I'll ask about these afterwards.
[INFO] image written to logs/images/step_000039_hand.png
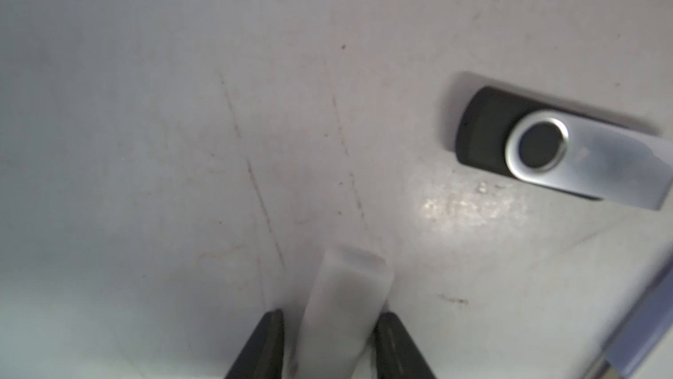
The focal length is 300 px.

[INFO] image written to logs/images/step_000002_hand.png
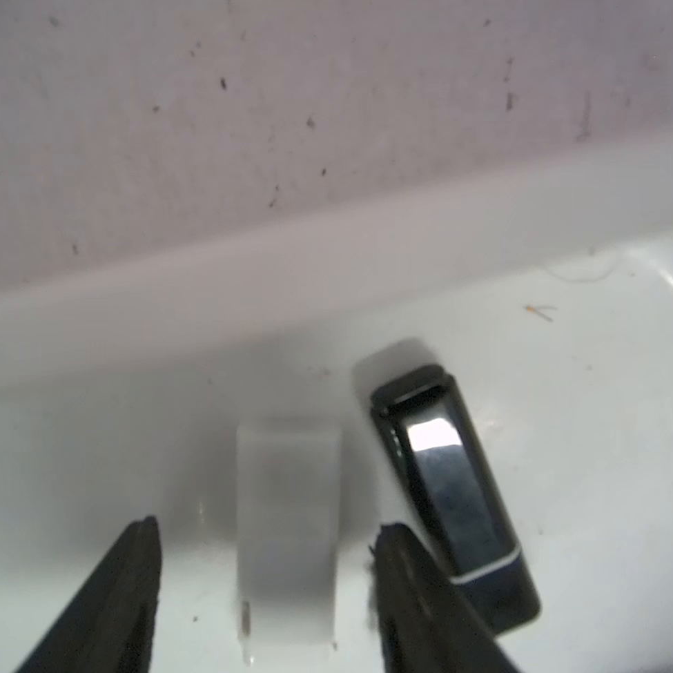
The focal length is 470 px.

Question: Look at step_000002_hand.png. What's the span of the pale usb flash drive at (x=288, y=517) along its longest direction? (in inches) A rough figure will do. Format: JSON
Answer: {"answer_in": 2}

